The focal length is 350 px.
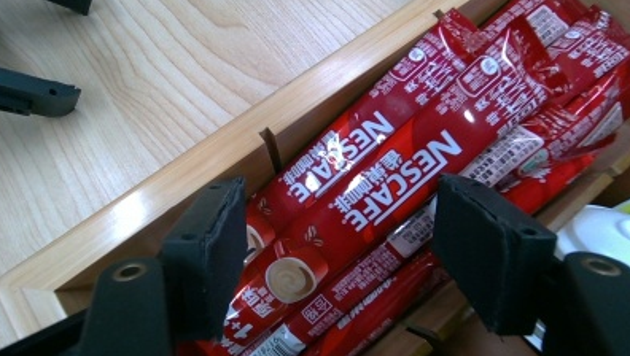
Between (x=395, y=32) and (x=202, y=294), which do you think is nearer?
(x=202, y=294)

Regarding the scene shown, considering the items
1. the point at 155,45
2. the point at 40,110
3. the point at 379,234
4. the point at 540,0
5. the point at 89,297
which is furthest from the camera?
the point at 155,45

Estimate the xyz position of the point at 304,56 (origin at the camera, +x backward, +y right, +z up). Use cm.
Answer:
(-19.3, -0.6, 6.8)

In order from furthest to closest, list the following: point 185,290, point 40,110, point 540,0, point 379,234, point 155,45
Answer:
1. point 155,45
2. point 40,110
3. point 540,0
4. point 379,234
5. point 185,290

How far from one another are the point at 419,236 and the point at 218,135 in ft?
0.222

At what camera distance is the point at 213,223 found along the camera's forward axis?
0.226ft

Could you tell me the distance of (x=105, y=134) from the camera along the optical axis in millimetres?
179

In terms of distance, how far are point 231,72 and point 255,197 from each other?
0.325ft

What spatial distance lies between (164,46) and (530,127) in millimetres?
187

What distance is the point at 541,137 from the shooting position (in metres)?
0.102

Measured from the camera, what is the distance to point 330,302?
0.113 metres

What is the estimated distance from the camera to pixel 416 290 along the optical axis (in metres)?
0.106

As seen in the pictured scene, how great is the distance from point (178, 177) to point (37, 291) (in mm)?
44

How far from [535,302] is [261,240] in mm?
78

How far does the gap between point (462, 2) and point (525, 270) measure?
9.1 cm

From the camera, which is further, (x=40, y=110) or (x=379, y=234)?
(x=40, y=110)

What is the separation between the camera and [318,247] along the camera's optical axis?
0.107 m

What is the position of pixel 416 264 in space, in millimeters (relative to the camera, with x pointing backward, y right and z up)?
(-108, 31, -27)

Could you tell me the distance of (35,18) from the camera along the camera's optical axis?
202mm

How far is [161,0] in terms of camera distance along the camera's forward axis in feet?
0.673

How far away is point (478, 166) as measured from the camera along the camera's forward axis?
0.104 metres

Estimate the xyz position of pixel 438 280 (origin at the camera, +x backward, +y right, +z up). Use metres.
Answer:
(-0.107, 0.038, -0.032)

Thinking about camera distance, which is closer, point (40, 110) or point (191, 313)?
point (191, 313)
